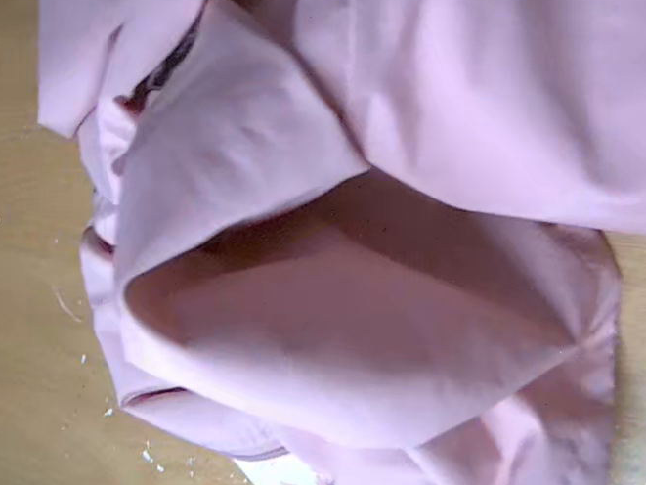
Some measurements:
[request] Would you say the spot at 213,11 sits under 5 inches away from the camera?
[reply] No.
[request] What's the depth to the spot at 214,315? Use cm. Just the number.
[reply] 23.1
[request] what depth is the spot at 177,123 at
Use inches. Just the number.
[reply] 9.5
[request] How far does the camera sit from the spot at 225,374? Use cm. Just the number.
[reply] 23.0
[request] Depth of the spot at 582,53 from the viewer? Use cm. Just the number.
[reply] 24.7
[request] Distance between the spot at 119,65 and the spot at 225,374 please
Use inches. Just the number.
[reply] 6.2
